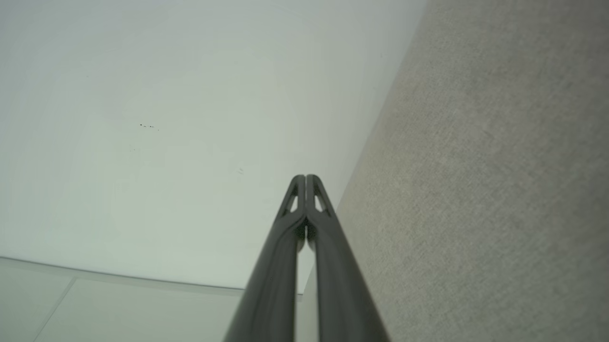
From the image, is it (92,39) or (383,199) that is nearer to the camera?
(383,199)

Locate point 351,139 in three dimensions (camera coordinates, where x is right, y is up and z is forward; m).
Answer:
(0.125, 0.077, 0.610)

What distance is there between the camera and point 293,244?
7.5 cm

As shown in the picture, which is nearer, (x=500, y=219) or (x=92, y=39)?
(x=500, y=219)

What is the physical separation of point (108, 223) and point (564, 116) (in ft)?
3.459

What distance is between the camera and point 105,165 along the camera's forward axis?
65.5 cm

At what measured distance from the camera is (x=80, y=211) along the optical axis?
29.49 inches

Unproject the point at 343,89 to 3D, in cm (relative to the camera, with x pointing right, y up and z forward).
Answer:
(9.3, 18.7, 54.4)

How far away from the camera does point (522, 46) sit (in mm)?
147

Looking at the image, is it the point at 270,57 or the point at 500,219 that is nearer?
the point at 500,219

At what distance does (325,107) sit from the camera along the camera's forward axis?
0.567 metres

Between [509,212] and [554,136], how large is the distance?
4.8cm

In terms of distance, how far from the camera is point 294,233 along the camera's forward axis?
7.8 cm

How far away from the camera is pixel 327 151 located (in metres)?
0.630

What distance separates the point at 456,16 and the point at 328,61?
0.319m

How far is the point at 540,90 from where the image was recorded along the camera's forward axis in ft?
0.434

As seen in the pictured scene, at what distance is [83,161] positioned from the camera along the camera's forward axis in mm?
648

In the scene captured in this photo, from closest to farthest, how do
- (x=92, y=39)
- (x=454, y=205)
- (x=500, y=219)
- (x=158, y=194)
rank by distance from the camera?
(x=500, y=219) → (x=454, y=205) → (x=92, y=39) → (x=158, y=194)

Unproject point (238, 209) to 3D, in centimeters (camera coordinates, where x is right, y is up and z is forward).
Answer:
(-20.8, -13.1, 74.5)

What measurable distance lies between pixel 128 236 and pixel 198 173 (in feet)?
1.330

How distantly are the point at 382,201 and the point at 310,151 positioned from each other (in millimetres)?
360

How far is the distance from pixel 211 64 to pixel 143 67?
16.2 centimetres

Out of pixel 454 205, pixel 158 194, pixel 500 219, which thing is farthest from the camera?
pixel 158 194
